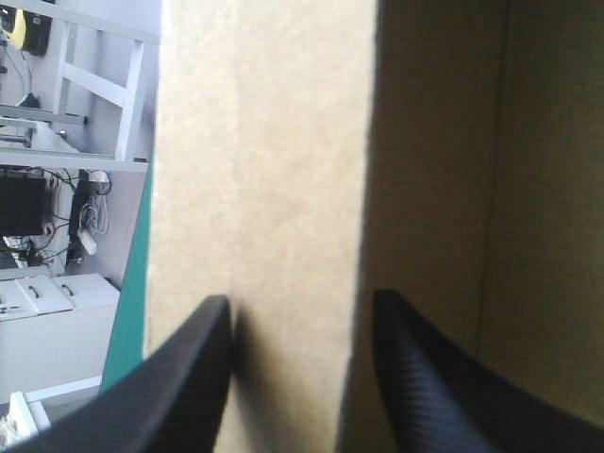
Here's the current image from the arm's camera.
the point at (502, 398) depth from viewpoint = 0.07 m.
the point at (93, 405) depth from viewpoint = 0.07 m.
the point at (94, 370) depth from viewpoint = 2.65 m.
